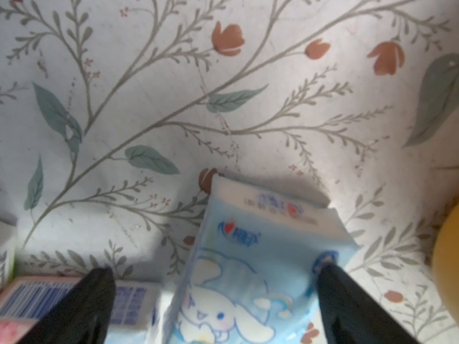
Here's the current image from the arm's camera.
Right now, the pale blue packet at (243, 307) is 1.4 cm from the gripper tips.
